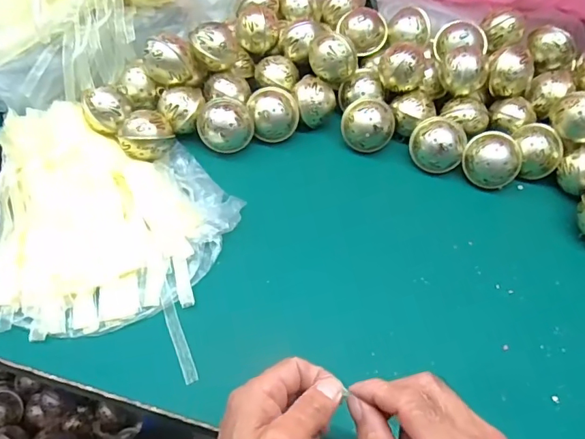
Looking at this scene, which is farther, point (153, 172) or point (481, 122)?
point (481, 122)

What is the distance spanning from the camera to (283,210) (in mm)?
541

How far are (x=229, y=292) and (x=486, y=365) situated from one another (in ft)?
0.811

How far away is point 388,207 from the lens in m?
0.554

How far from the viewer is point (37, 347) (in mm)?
427

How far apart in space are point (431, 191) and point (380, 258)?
120 millimetres

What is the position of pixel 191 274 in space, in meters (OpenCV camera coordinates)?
(-0.098, 0.053, 0.479)

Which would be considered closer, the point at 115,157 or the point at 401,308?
the point at 401,308

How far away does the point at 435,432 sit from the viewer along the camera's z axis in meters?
0.285

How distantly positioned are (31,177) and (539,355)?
1.748 feet

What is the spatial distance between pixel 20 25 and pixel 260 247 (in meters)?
0.432

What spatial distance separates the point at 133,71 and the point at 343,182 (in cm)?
29.7

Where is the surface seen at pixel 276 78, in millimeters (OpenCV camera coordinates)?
(-21, -186, 649)

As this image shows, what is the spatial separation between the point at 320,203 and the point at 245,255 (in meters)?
0.107

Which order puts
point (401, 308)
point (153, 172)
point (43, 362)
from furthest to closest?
point (153, 172) > point (401, 308) > point (43, 362)

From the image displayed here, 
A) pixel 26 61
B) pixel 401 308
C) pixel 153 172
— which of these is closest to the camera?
pixel 401 308

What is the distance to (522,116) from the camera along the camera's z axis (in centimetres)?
62.4

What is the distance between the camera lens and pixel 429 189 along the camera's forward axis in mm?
578

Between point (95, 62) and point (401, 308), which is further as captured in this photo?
point (95, 62)

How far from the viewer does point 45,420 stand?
33.08 inches

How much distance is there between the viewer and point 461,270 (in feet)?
1.676

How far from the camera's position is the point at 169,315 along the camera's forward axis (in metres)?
0.454

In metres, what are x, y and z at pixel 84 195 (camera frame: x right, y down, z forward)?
(-0.217, -0.025, 0.517)
